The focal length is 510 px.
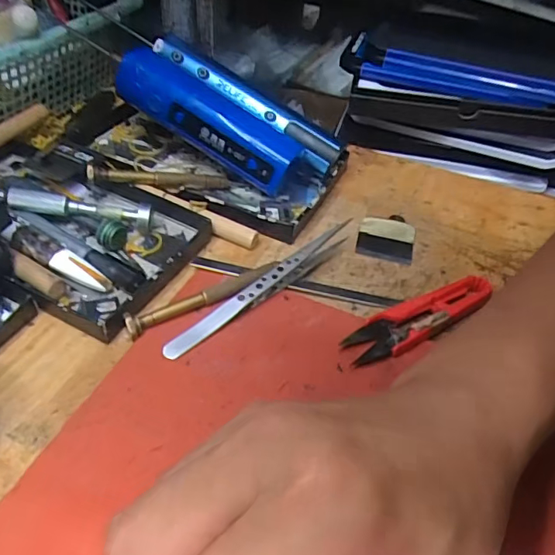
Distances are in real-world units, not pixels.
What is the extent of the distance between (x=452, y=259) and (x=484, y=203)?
70mm

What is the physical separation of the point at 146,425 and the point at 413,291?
16.8cm

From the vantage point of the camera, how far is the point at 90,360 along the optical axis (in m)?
0.250

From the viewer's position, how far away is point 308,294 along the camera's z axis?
0.290 meters

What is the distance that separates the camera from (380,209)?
35.6 cm

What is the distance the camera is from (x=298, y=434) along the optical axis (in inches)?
5.66

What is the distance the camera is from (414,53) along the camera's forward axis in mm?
379

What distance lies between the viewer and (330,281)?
0.992ft

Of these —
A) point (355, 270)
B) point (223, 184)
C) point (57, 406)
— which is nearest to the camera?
point (57, 406)

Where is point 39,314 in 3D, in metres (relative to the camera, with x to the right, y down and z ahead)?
(-0.123, 0.019, 0.266)

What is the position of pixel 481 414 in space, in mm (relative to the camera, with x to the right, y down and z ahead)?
(70, 47, 175)

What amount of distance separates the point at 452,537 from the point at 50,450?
0.158m

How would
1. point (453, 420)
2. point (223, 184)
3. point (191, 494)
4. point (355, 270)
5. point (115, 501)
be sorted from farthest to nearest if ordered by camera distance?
point (223, 184) > point (355, 270) > point (115, 501) > point (453, 420) > point (191, 494)

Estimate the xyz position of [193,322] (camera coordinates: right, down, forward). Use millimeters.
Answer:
(-44, 24, 267)

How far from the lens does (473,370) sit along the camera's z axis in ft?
0.637

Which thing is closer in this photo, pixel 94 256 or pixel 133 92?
pixel 94 256

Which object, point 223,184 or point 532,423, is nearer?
point 532,423

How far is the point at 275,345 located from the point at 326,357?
2.6 centimetres

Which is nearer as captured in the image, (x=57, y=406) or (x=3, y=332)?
(x=57, y=406)

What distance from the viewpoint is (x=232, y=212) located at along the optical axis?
318 mm

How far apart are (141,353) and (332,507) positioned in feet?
0.490

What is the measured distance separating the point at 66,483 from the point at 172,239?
0.151 metres

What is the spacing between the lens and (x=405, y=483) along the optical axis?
0.459 feet
